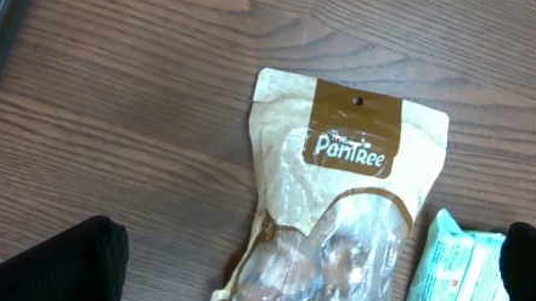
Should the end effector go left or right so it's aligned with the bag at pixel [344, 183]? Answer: right
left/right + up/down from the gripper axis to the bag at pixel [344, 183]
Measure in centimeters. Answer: 2.5 cm to the right, 10.6 cm down
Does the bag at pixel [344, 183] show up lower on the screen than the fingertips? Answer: no
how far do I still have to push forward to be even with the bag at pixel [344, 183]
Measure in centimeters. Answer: 15.7 cm
